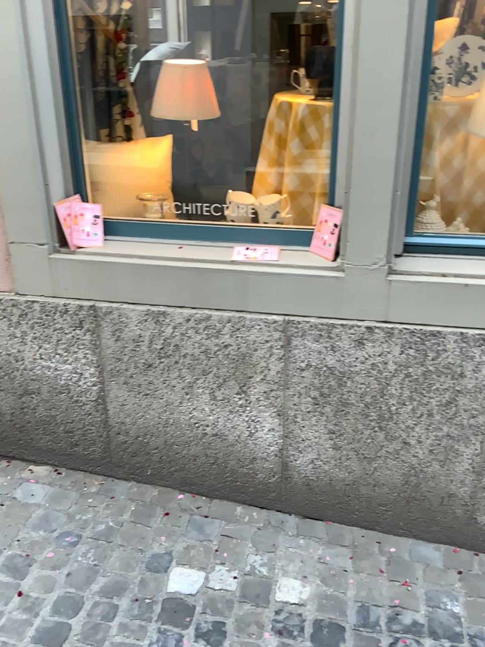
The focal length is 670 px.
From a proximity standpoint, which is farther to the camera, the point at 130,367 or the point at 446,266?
the point at 130,367

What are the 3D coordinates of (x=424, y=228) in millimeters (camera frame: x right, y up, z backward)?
(590, 308, -2176)

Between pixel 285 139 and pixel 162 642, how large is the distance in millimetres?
1643

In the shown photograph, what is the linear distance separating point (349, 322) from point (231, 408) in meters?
0.49

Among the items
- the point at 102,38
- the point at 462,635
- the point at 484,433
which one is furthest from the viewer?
the point at 102,38

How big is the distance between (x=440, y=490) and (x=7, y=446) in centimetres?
153

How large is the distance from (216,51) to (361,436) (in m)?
2.22

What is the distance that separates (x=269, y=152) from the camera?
7.95 feet

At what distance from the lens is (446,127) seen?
2123mm

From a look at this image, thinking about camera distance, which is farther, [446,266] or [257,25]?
[257,25]

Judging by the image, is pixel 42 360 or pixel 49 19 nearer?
pixel 49 19

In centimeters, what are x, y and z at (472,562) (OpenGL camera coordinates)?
(74, -77, -214)

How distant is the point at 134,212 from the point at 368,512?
128 centimetres

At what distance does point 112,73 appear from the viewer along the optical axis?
2303mm

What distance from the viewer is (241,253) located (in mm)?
2066

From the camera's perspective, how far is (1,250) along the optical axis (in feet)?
7.15

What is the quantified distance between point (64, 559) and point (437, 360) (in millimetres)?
1271

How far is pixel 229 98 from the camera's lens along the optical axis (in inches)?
138

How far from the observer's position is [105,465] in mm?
2386

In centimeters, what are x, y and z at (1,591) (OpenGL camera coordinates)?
(-68, -76, -189)

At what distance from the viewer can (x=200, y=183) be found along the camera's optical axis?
3.79 m

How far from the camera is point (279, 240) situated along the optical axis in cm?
213

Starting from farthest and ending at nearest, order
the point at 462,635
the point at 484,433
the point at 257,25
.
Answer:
the point at 257,25
the point at 484,433
the point at 462,635
